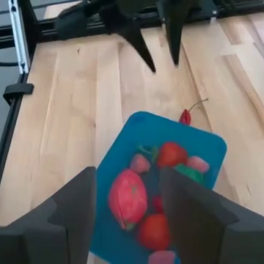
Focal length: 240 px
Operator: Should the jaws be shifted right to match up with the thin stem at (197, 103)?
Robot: Yes.
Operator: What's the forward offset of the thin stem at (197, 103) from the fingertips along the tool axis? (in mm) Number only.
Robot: 301
